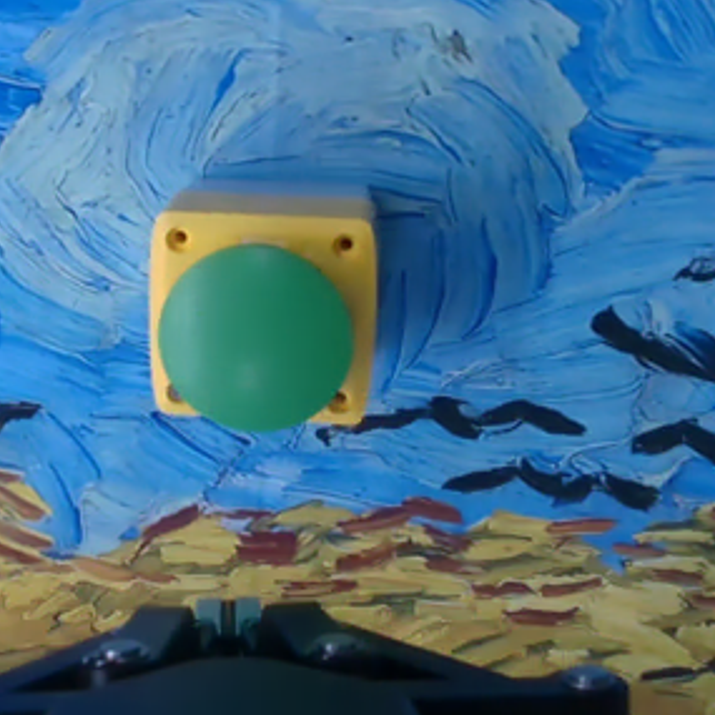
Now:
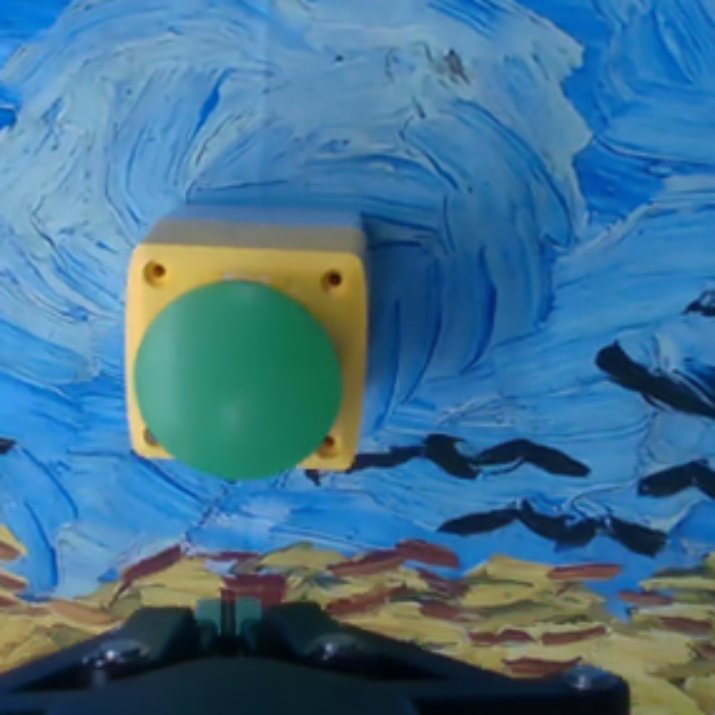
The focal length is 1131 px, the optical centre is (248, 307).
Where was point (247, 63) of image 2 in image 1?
[261, 44]
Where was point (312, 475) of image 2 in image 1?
[323, 436]
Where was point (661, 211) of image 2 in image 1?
[652, 183]
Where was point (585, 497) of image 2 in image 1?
[582, 455]
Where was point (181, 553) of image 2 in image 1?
[199, 511]
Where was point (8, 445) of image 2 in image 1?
[34, 409]
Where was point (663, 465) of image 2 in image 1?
[655, 424]
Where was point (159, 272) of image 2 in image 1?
[181, 238]
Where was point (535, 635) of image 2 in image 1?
[534, 587]
